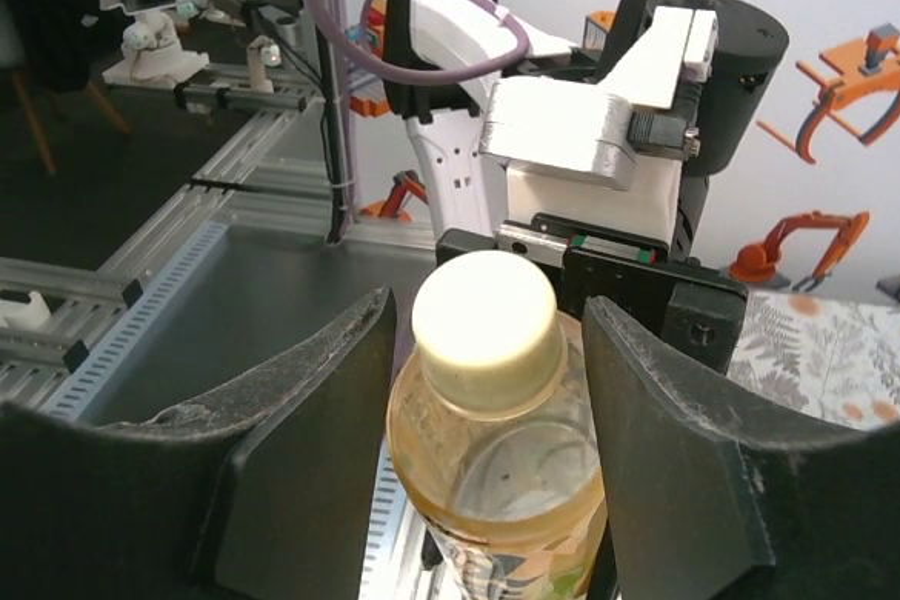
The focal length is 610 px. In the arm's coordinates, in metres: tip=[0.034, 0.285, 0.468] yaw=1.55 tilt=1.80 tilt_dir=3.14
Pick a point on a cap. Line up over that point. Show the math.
Cap: pixel (485, 310)
Spot straight below the gripper: (488, 307)
Offset right in the picture ≈ -0.002 m
Offset up in the picture ≈ -0.020 m
Picture right, in the arm's axes = (cos(yaw), sin(yaw)) = (cos(1.55), sin(1.55)) = (0.021, 1.000)
Picture up, in the arm's axes = (-sin(yaw), cos(yaw)) = (-1.000, 0.021)
Move = offset right × picture right + offset up × picture up = -0.002 × (0.021, 1.000) + (-0.020) × (-1.000, 0.021) = (0.020, -0.002) m
Target = tip + move = (0.034, 0.285) + (0.020, -0.002) = (0.054, 0.283) m
Length of the move = √(0.020² + (-0.002)²) = 0.02010 m
Lined up before the move (within 0.02 m)? 0.02010 ≥ 0.02, so no
